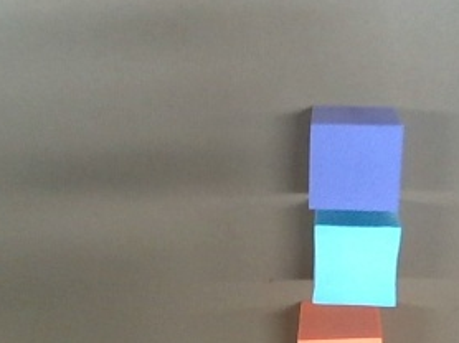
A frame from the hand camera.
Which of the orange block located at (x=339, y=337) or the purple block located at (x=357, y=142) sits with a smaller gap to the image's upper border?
the purple block

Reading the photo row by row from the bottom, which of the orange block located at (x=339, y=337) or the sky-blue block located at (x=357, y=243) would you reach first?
the orange block

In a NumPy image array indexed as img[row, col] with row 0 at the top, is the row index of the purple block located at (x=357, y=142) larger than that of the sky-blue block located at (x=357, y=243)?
no

